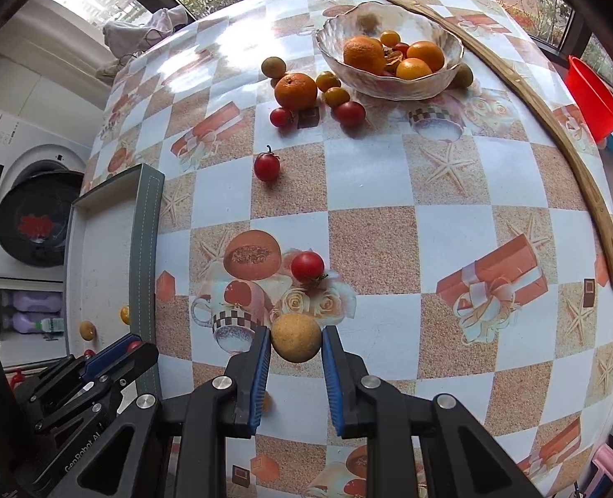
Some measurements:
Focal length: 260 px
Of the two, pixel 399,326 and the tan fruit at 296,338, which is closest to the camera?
the tan fruit at 296,338
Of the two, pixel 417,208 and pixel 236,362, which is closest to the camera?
pixel 236,362
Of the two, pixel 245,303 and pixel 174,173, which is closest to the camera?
pixel 245,303
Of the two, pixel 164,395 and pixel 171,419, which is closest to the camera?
pixel 171,419
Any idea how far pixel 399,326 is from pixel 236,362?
12.1 centimeters
